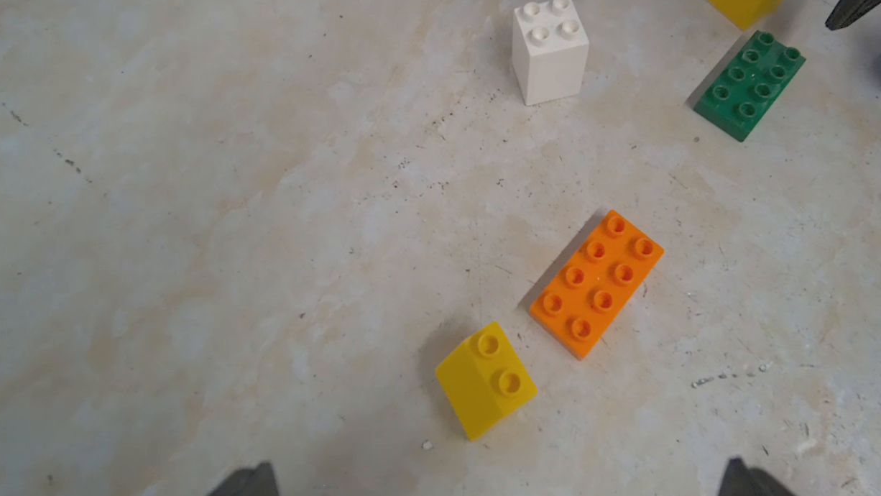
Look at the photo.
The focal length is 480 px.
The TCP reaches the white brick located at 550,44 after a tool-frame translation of 1.4 inches to the right, 1.8 inches up and 7.2 inches forward.
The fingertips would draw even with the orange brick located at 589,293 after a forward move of 4.5 inches.
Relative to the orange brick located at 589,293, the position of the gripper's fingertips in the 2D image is lower.
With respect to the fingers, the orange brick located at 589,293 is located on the right.
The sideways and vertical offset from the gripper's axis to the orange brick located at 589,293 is 1.9 inches to the right and 1.8 inches down.
